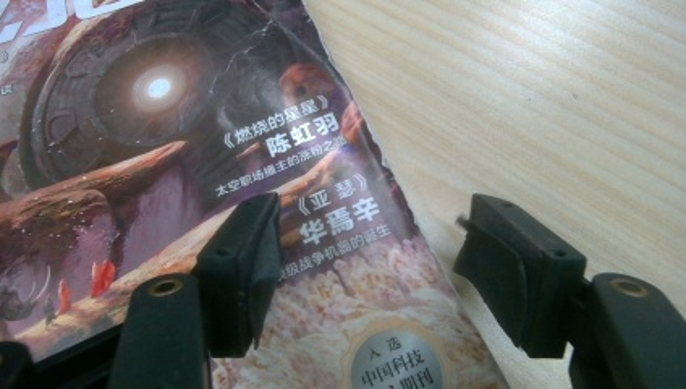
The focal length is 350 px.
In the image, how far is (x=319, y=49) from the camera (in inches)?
5.38

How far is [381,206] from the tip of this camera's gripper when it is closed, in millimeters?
4

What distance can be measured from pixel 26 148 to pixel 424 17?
0.534 feet

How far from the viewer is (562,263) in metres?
0.064

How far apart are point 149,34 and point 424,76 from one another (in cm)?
11.2

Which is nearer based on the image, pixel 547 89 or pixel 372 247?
pixel 372 247

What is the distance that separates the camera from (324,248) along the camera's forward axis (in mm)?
108

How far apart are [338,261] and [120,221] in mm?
73

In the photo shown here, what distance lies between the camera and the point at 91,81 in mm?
135

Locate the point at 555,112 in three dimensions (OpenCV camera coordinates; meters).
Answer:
(0.080, -0.031, 0.131)

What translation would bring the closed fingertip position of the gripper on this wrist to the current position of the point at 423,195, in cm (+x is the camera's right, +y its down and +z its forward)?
(1.9, -0.6, 0.9)

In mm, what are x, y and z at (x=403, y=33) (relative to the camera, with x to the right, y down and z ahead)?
(26, -68, 148)

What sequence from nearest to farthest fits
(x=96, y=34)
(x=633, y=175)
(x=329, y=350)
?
1. (x=329, y=350)
2. (x=633, y=175)
3. (x=96, y=34)

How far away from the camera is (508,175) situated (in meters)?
0.123

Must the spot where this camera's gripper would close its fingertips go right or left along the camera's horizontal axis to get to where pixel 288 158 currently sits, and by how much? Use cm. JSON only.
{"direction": "left", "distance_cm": 2.7}

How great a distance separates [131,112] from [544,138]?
152 mm

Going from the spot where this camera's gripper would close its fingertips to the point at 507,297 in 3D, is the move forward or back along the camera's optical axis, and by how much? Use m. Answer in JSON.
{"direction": "back", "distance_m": 0.037}

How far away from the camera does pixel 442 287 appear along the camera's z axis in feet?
0.347

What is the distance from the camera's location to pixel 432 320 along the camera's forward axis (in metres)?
0.103

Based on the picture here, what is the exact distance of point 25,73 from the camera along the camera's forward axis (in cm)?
13.7

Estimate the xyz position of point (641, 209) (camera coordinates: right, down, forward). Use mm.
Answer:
(100, 5, 117)

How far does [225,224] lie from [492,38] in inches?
5.24

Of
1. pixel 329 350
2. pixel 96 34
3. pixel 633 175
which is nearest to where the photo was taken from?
pixel 329 350

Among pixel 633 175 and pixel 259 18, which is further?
pixel 259 18

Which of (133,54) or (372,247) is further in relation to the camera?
(133,54)

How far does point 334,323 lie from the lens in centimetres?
10.1

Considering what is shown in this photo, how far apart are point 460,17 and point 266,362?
15.3 cm
